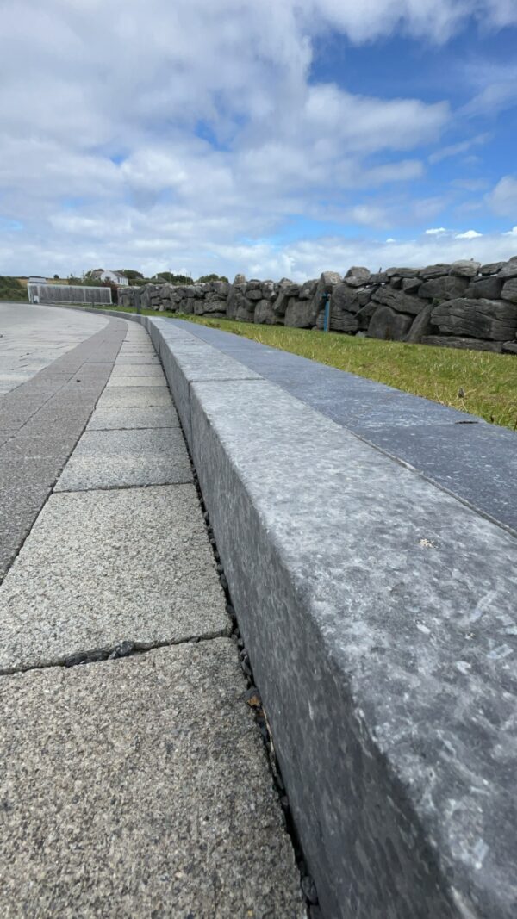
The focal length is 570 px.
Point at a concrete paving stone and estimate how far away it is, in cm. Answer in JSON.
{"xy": [126, 460], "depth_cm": 157.4}
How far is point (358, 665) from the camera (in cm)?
55.3
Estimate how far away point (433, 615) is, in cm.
59.3
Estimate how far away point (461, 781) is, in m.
0.49
